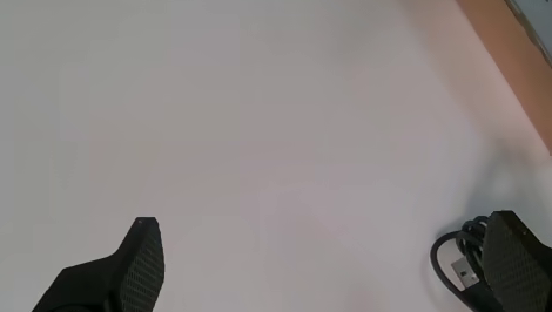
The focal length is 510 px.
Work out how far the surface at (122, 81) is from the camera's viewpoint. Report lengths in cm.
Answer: Roughly 26.4 centimetres from the viewpoint.
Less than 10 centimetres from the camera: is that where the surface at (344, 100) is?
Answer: no
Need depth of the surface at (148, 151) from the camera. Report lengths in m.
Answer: Roughly 0.250 metres.
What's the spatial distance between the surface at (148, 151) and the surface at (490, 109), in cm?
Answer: Close to 17.0 centimetres.
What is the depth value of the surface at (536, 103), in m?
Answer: Depth: 0.240 metres.
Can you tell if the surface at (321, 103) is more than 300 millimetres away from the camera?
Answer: no
